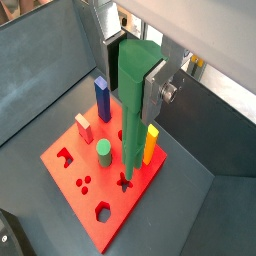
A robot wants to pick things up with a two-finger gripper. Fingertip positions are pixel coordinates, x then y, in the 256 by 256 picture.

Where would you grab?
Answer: [[93, 157], [115, 153]]

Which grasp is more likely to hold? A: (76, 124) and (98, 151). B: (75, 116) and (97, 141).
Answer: B

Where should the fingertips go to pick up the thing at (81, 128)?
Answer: [[73, 119], [94, 144]]

